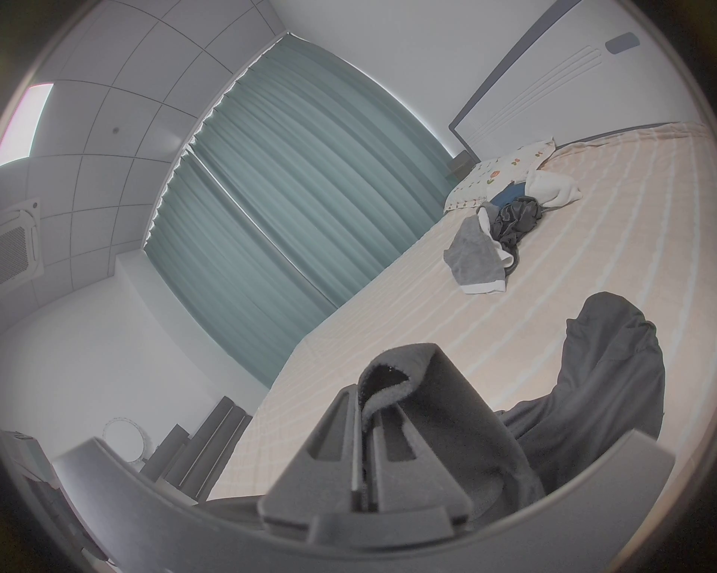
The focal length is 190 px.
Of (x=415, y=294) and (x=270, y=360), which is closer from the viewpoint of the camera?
(x=415, y=294)

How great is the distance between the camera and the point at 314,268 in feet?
5.882

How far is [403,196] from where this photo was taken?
5.023ft

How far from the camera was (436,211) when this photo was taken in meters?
1.549

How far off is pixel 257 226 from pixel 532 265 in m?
1.993

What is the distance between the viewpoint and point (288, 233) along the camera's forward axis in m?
1.702

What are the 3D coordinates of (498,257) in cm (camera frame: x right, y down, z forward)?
(31.2, -6.4, 36.7)

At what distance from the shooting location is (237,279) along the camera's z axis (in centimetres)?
189.4

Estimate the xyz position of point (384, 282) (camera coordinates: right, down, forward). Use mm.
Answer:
(157, -26, 1123)

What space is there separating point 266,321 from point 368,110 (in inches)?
91.21

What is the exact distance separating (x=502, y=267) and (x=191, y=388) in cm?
296.6

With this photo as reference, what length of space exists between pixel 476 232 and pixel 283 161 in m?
1.758

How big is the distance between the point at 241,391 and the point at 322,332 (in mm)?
1747

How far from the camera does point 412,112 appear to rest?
4.094 feet

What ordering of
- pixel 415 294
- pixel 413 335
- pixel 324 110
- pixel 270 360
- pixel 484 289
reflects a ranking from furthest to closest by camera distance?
pixel 270 360
pixel 324 110
pixel 415 294
pixel 413 335
pixel 484 289

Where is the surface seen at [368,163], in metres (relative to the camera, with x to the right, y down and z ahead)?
(0.089, -1.039, 1.465)

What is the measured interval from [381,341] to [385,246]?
47.96 inches

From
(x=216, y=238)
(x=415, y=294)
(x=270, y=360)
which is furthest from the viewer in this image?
(x=270, y=360)

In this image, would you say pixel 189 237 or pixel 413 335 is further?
pixel 189 237

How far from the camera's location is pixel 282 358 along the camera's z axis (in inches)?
85.92

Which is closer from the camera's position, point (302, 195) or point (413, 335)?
point (413, 335)

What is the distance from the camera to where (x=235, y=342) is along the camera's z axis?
2.173 metres

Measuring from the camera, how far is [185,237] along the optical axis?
5.856 ft
